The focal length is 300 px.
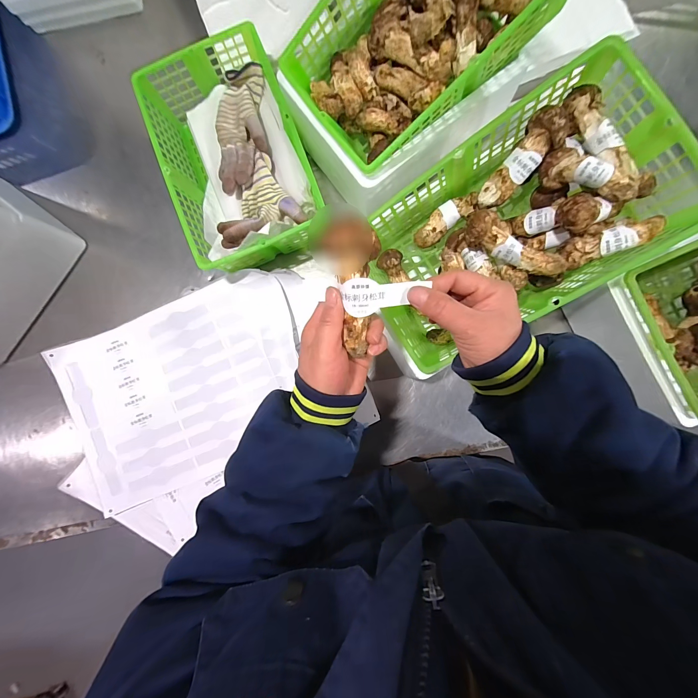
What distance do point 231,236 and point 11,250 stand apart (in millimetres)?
398

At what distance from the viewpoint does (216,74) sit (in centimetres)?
52.3

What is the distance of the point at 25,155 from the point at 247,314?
23.16 inches

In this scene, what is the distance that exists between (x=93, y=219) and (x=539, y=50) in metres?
0.867

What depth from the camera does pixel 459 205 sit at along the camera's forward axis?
423 mm

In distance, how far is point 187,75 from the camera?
1.669 ft

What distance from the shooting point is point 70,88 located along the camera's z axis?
616mm

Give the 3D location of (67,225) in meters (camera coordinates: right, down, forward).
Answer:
(-0.559, -0.244, 0.601)

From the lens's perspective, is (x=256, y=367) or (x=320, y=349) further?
(x=256, y=367)

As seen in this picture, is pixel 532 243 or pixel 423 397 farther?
pixel 423 397

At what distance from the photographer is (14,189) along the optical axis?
23.21 inches

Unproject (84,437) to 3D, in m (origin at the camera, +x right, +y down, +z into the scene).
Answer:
(-0.501, 0.168, 0.575)

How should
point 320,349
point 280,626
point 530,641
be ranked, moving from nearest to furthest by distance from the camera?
point 530,641
point 280,626
point 320,349

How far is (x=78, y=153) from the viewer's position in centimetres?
61.8

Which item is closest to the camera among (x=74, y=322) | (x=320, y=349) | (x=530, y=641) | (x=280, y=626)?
(x=530, y=641)

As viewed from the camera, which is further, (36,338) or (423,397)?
(36,338)

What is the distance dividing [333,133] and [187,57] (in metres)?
0.295

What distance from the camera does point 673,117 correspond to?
29.5 centimetres

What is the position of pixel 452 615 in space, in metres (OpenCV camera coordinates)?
(0.051, 0.131, 0.149)

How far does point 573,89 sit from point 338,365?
410 millimetres

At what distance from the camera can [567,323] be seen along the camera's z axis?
52.1 cm

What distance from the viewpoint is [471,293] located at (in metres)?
0.256

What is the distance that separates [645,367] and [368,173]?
460 mm
